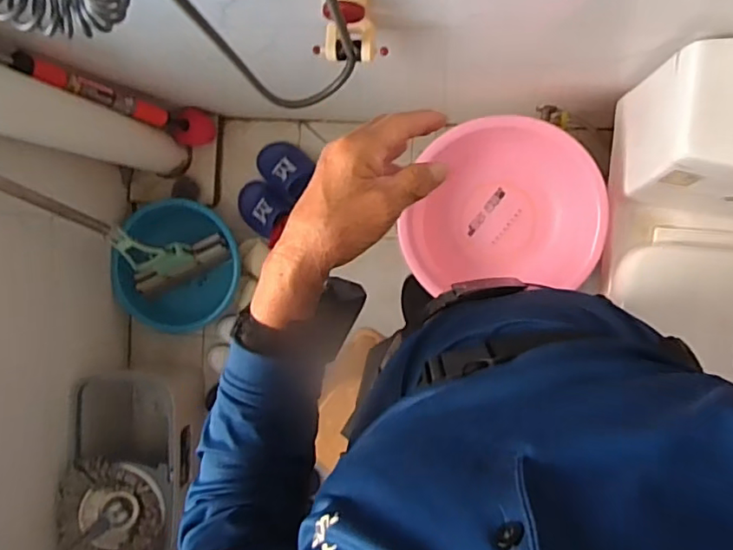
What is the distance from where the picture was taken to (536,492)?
0.762ft

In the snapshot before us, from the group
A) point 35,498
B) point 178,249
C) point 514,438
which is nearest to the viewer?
point 514,438

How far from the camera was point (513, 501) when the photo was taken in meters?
0.232

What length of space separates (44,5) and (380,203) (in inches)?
17.06

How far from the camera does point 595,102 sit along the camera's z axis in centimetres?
118.6

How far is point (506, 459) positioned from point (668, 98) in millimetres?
797

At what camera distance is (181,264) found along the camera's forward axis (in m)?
1.506

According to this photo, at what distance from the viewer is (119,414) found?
5.067ft

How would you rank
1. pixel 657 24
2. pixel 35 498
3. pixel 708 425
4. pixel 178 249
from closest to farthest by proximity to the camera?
pixel 708 425
pixel 657 24
pixel 35 498
pixel 178 249

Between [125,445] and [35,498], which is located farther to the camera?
[125,445]

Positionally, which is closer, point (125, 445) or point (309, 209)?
point (309, 209)

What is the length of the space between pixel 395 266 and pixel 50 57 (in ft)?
2.882

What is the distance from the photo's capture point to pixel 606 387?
30.8cm

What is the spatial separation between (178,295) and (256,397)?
1.206m

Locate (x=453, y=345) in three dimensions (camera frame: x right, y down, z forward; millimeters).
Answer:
(65, 53, 424)

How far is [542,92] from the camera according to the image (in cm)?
122.8

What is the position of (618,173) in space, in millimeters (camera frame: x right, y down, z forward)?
(471, -191, 1054)

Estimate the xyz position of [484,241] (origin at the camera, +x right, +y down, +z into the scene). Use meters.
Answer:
(0.249, -0.070, 1.185)

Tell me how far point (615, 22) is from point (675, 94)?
323 millimetres

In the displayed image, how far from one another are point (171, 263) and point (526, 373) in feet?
4.193

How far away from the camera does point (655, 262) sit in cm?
102.4

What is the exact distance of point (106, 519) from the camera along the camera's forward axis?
51.25 inches
